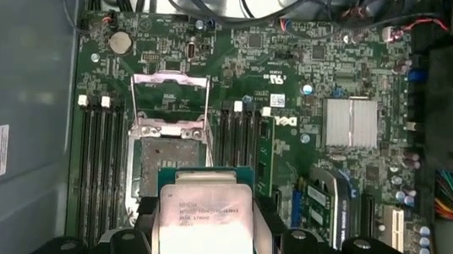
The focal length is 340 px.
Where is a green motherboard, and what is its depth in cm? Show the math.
Location: (295, 101)
Endpoints: (73, 127), (405, 135)
Apparent span = √((405 − 73)² + (135 − 127)²) = 332 px
Real span ≈ 30.0 cm
Depth = focal length × real span ÷ apparent span = 340 × 30.0 ÷ 332 = 30.7 cm
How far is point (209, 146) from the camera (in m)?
0.295
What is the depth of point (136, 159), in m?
0.301
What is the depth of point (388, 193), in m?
0.295
